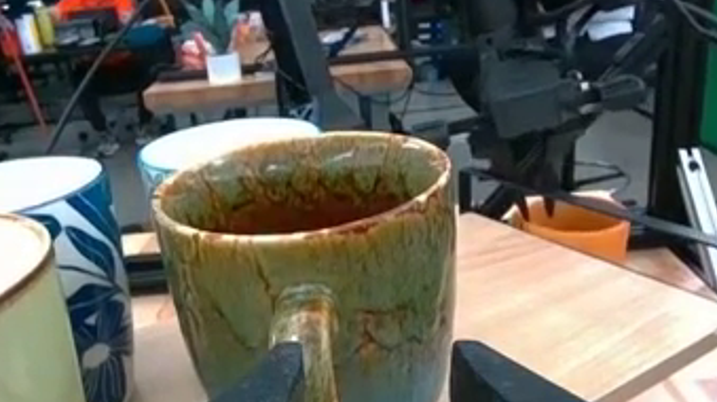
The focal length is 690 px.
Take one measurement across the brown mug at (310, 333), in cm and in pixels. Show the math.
Real size ≈ 8.8 cm
Opposite edges: (188, 351), (452, 314)
Size in pixels = √((452 − 188)² + (351 − 314)²) = 267 px
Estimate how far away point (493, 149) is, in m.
0.542
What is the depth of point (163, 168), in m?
0.290
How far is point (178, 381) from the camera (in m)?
0.333
